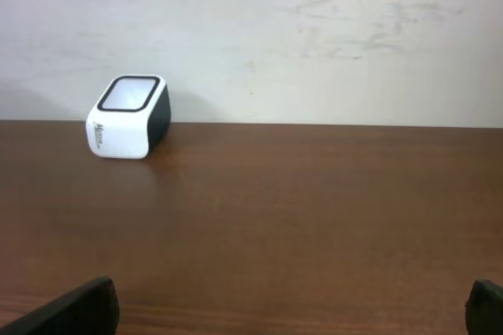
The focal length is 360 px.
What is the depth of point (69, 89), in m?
0.620
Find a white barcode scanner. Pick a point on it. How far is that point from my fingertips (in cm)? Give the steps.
Where the fingertips would meet: pixel (289, 297), depth ≈ 9.5 cm
White barcode scanner: pixel (129, 116), depth ≈ 49.6 cm
Forward = object depth − fingertip depth = 49.6 − 9.5 = 40.1 cm
Right of the fingertips ≈ -22.2 cm
Down from the fingertips ≈ -10.1 cm
Total distance = √(forward² + right² + down²) = √(40.1² + (-22.2)² + (-10.1)²) = 46.9 cm
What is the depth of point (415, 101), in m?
0.607
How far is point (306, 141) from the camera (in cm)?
57.3
